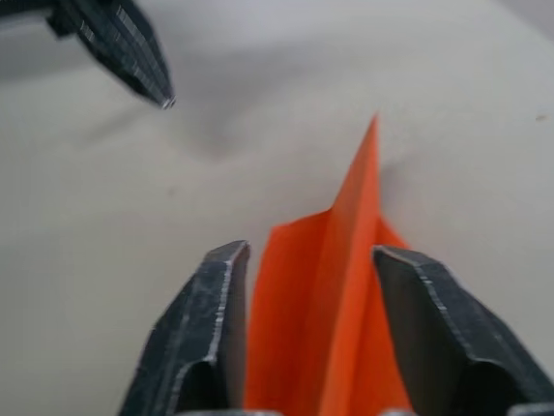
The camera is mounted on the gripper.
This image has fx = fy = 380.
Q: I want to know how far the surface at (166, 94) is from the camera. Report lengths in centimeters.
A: The depth is 18.3 centimeters.
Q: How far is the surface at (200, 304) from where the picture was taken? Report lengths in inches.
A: That's 2.7 inches.
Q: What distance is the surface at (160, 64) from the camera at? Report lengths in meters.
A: Maybe 0.182 meters.
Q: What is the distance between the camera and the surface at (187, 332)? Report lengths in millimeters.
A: 64 millimeters from the camera.
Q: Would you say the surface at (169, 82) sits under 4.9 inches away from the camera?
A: No
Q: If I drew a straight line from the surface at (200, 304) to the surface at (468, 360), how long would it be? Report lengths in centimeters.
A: Around 4.6 centimeters, point to point.
